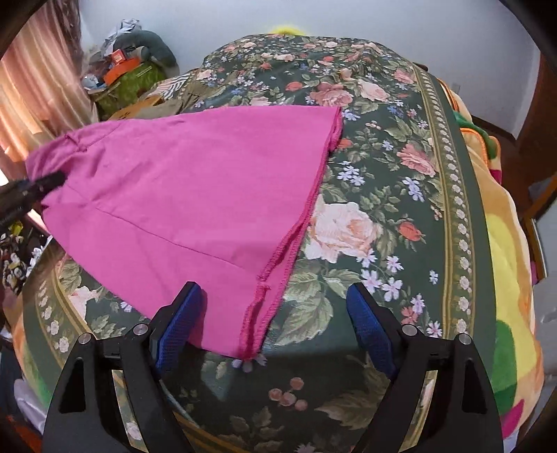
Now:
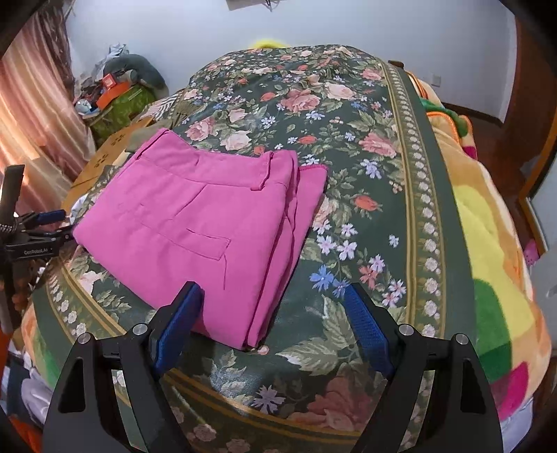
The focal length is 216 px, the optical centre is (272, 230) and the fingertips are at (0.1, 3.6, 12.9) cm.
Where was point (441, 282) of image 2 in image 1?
[470, 323]
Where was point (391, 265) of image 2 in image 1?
[430, 305]
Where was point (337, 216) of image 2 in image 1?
[382, 245]
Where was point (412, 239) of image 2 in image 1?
[449, 275]
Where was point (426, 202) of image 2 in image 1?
[462, 234]
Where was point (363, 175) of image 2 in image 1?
[406, 196]
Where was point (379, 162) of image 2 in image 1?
[421, 182]
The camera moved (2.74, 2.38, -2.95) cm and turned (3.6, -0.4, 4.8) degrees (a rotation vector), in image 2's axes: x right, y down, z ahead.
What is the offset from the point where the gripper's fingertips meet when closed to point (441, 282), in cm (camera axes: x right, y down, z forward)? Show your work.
Match in image 1: (470, 323)
Lens distortion: too large to triangulate
Depth by eye ≈ 12.2 cm
Right of the camera ≈ 12.8 cm
Down from the camera ≈ 3.9 cm
Offset = (right, down, depth) - fingertips = (12.8, 3.9, 12.2) - (0.1, 3.6, 12.9) = (12.7, 0.3, -0.7) cm
Is that point where the fingertips would close? no
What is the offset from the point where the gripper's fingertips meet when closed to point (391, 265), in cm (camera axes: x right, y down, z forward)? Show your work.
Match in image 1: (430, 305)
Lens distortion: too large to triangulate
Depth by eye ≈ 13.8 cm
Right of the camera ≈ 8.6 cm
Down from the camera ≈ 2.5 cm
Offset = (right, down, depth) - fingertips = (8.6, 2.5, 13.8) - (0.1, 3.6, 12.9) = (8.5, -1.1, 0.9) cm
Is that point where the fingertips would close? no
